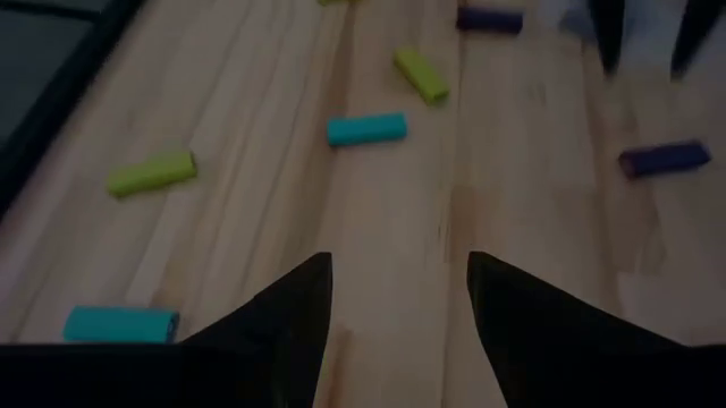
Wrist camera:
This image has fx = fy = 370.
Q1. Determine the left-right offset of the green block at (170, 168) from the fingertips.
A1. 0.185 m to the left.

Q2. Determine the axial distance between the fingertips and the green block at (170, 168).
A2. 0.222 m.

